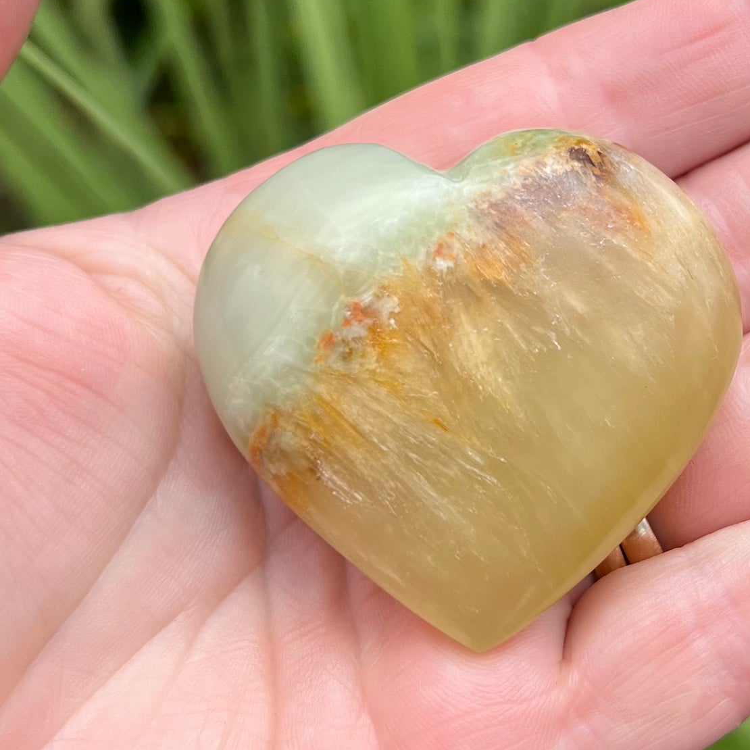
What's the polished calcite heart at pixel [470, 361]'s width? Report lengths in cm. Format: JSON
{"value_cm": 5.9}
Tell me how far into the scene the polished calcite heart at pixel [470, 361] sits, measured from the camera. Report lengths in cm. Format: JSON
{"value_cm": 18.0}
